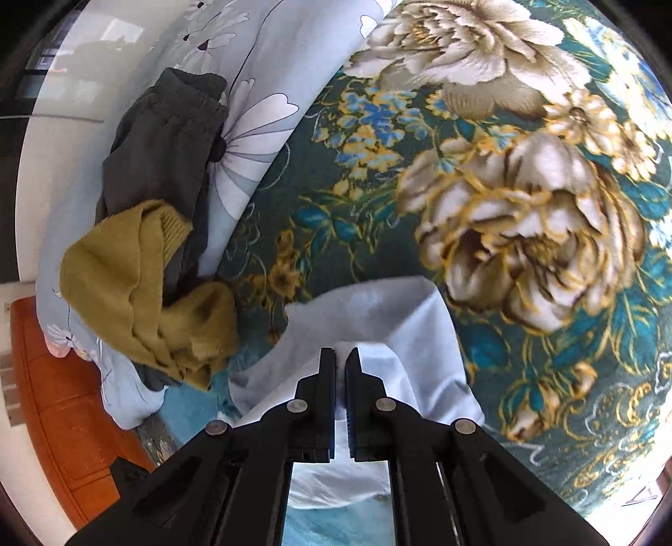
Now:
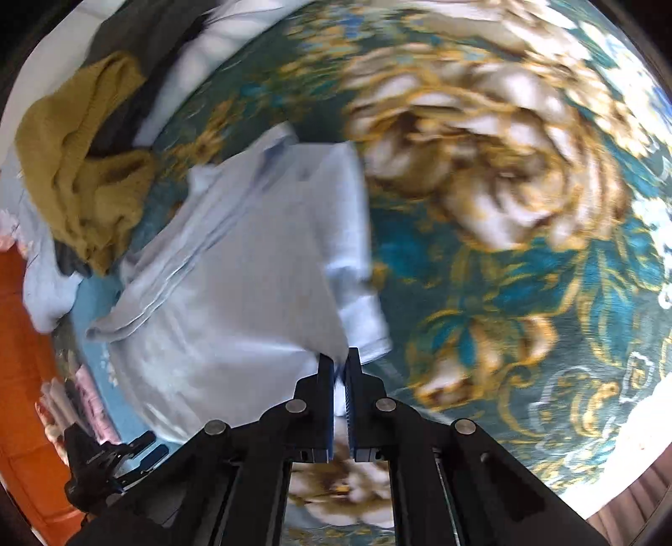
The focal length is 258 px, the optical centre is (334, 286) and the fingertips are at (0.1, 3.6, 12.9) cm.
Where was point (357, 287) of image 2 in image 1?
[460, 393]
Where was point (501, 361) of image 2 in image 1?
[560, 401]
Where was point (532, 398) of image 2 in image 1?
[584, 416]
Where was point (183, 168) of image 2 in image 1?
[266, 297]
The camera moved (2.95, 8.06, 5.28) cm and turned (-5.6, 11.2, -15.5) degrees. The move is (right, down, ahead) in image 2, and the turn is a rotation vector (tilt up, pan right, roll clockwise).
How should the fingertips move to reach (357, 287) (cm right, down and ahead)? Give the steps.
Same point in image 1: (460, 393)
Lens distortion: too large to triangulate
Estimated depth ≈ 14.6 cm
Right of the camera = (x - centre x) · depth / focal length = (357 - 334) · 14.6 / 258 = 1.3 cm
Down from the camera = (y - centre y) · depth / focal length = (287 - 286) · 14.6 / 258 = 0.1 cm
From the fingertips = (right, down, depth) - fingertips = (1.3, 0.1, 14.6) - (0.1, 3.6, 12.9) = (1.2, -3.5, 1.7) cm
Between the fingers? no
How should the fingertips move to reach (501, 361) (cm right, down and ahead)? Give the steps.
Same point in image 1: (560, 401)
Lens distortion: too large to triangulate
Estimated depth ≈ 12.7 cm
Right of the camera ≈ 10.1 cm
Down from the camera ≈ 4.5 cm
From the fingertips = (right, down, depth) - fingertips = (10.1, 4.5, 12.7) - (0.1, 3.6, 12.9) = (10.0, 0.9, -0.2) cm
Between the fingers? no
